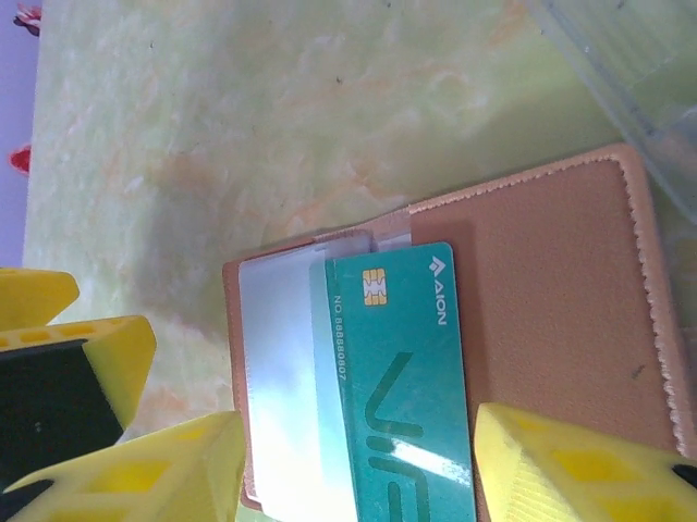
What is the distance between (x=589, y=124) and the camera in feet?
0.336

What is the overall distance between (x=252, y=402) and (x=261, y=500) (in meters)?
0.039

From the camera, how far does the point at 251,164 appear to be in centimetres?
19.4

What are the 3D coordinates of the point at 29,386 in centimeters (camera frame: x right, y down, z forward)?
(-9.1, 3.5, 11.8)

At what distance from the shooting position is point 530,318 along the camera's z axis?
10.5 cm

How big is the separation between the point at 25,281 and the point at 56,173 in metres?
0.245

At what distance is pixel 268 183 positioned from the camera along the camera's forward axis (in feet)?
0.607

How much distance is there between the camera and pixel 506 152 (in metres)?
0.116

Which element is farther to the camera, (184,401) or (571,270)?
(184,401)

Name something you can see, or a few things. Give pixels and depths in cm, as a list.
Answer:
- card (398, 370): 12.4 cm
- wallet (545, 284): 10.3 cm

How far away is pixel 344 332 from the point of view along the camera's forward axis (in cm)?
13.6

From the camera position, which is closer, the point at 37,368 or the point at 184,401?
the point at 37,368

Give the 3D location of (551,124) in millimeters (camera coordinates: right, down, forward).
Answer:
(51, -35, 108)

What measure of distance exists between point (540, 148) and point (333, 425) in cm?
10.5

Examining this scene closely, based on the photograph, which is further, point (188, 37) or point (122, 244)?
point (122, 244)

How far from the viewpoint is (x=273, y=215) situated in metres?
0.182

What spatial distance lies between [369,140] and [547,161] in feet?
0.202

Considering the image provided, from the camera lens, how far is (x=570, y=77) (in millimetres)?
106
